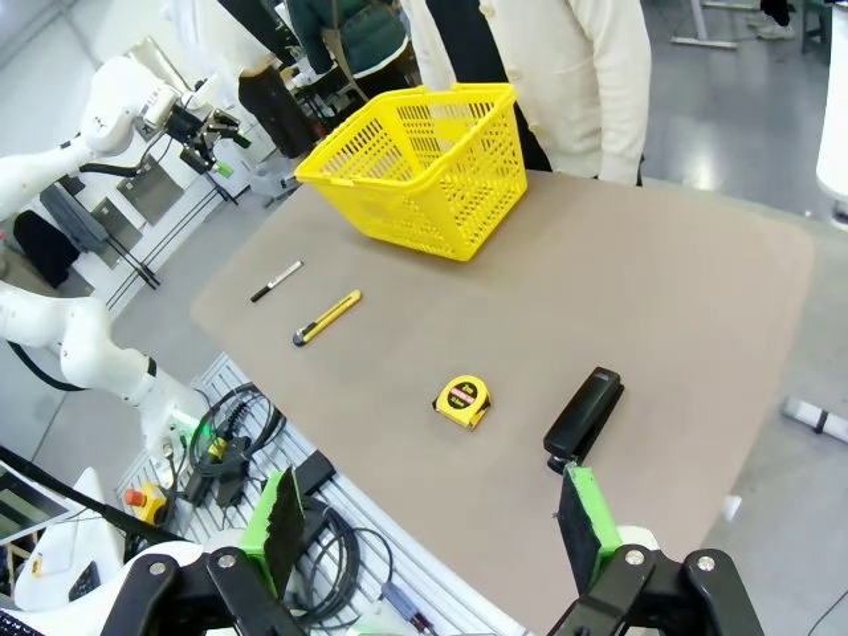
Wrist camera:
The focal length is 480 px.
Operator: Check which of the tape measure near 461,400 and the stapler near 584,411 is farther from the camera.
Robot: tape measure
Operator: How long is the stapler near 584,411 physically (inches)? A rough figure will do.
Robot: 5
Operator: Find the distance between the stapler near 584,411 and the tape measure near 461,400. (Unit: inches) A rough figure will do.
Robot: 6
